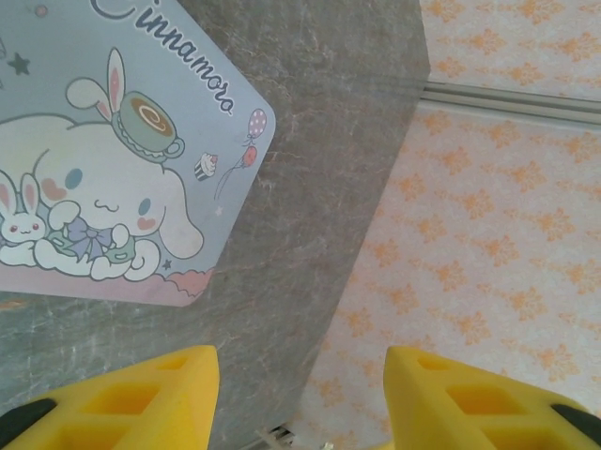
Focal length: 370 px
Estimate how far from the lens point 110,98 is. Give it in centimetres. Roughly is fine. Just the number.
14
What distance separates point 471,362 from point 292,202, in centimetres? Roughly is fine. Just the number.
44
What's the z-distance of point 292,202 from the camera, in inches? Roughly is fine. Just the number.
17
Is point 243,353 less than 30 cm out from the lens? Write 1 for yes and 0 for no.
0
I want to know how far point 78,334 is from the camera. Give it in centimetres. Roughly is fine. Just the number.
24
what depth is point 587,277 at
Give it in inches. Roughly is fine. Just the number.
23
